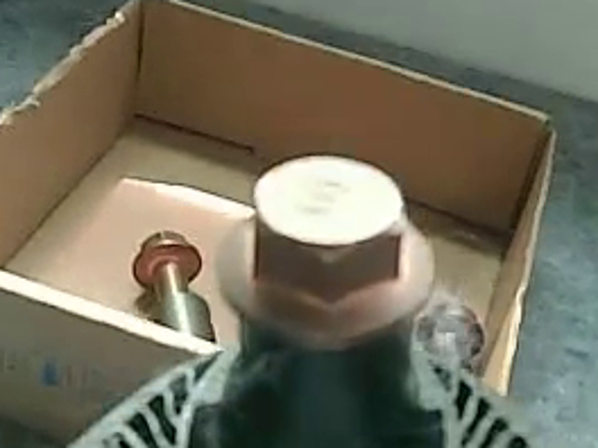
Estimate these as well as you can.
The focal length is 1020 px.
[request] How far into the scene is pixel (x=467, y=202), counting from the camera in cm? A rough figure will do. Return JSON.
[reply] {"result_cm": 37}
[request] the depth at pixel (x=494, y=297) in cm? A rough figure will do. Return JSON.
[reply] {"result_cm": 33}
[request] how far between pixel (x=329, y=118) and pixel (x=494, y=297)
Use cm. A rough figure will do. Return JSON.
[reply] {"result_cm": 9}
[request] Distance from pixel (x=483, y=143) to pixel (x=562, y=204) in cm? A rough figure will do. Return JSON.
[reply] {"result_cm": 6}
[request] Who's farther from the camera here, pixel (x=374, y=311) or pixel (x=483, y=143)? Return JSON.
[reply] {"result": "pixel (x=483, y=143)"}
[request] What is the distance between pixel (x=467, y=202) and pixel (x=374, y=311), measured point to point in cm? A rough figure will do. Return JSON.
[reply] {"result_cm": 28}
[request] Estimate depth: pixel (x=551, y=406). Use cm. A rough figure will do. Return JSON.
[reply] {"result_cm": 31}
[request] Is pixel (x=562, y=204) less than 20 centimeters out from the lens? Return JSON.
[reply] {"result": false}
